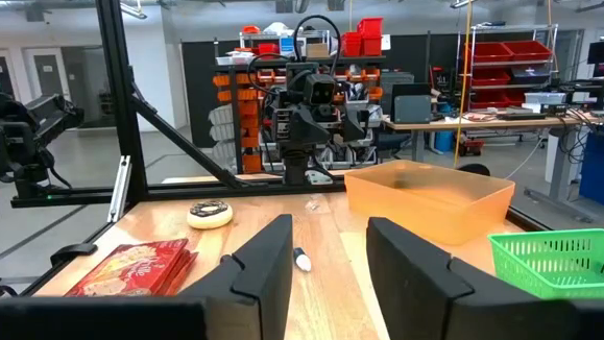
What's the distance to the spot at (483, 38) from the camera position?

499.0 cm

What's the distance to the spot at (70, 59) from the camera position?

482.8 cm

What's the distance to the spot at (356, 329) from the camera position?

35.1 cm

What's the distance to the spot at (384, 330) from the camera position?

34.8 cm

What's the distance to the spot at (529, 187) from the camera position?

322.7 cm

